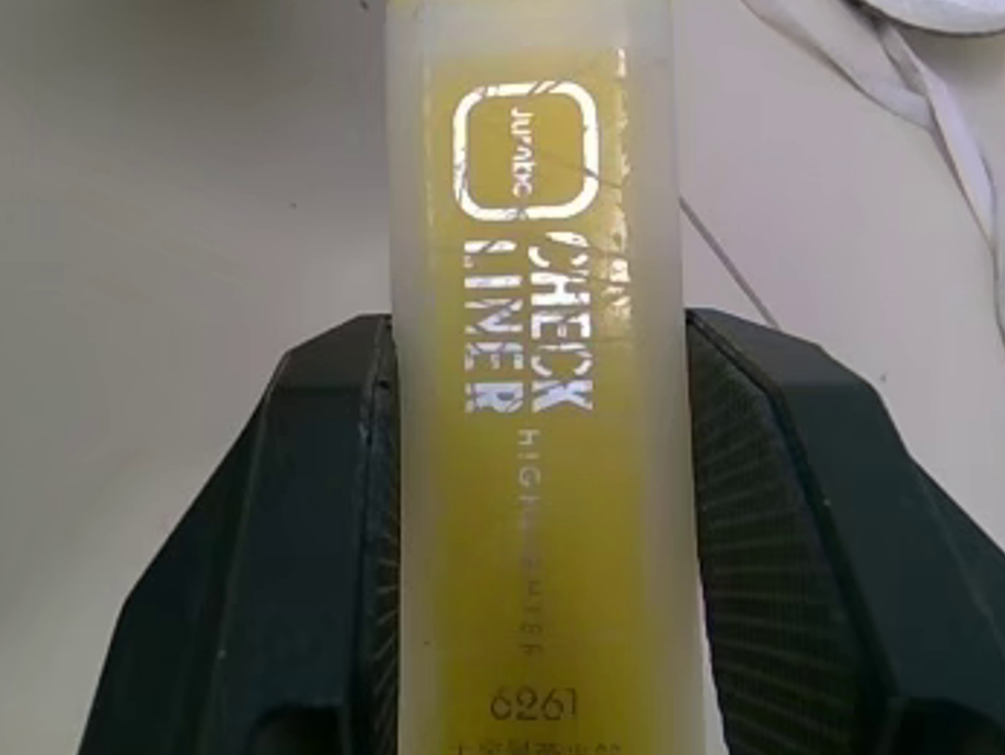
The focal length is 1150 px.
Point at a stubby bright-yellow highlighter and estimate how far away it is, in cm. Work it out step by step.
Position in the image: (532, 251)
Edges: (394, 293), (682, 288)
Size in pixels = sqrt((682 - 394)^2 + (293 - 288)^2) = 288 px
True size: about 2.3 cm
Depth = focal length * true size / size in pixels = 1150 * 2.3 / 288 = 9.2 cm
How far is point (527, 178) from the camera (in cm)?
9.3
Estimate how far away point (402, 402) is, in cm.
9.2
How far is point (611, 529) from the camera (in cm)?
8.6
